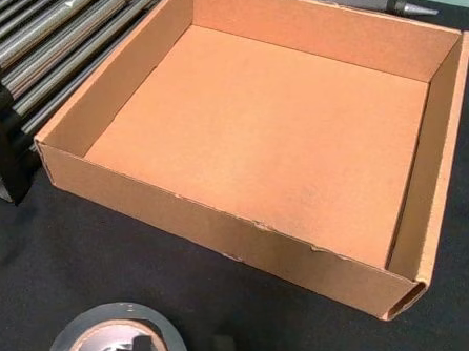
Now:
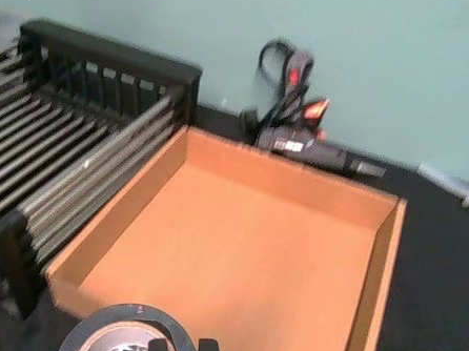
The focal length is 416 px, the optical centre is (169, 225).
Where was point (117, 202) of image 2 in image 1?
[113, 59]
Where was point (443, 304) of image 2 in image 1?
out of view
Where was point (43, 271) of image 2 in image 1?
[33, 143]
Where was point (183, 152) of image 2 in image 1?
[190, 6]
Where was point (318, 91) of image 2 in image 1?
out of view
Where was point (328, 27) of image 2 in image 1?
out of view
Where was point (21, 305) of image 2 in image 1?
[11, 186]
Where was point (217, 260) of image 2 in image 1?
[239, 124]
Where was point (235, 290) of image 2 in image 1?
[263, 155]
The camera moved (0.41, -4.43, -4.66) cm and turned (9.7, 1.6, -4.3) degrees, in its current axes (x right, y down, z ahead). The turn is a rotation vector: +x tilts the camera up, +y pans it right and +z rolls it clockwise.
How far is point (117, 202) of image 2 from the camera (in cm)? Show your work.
In image 1: (113, 59)
Lens distortion: small
With the camera's turn undone = (113, 59) rotated by (-9.7, -1.6, 4.3) degrees = (114, 132)
Shift in y = 132 - 202 = -70 px
Pixels from centre = 132 - 225 = -93 px
Depth = (focal length * move down - pixels from centre * move ahead) / shift = (416 * (-4.43) - (-93) * (-4.66)) / (-70) = (-1842.88 - 433.38) / (-70) = -2276.26 / (-70) = 32.5 cm
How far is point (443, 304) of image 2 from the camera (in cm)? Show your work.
In image 1: out of view, so can't triangulate
Estimated depth ≈ 30.9 cm
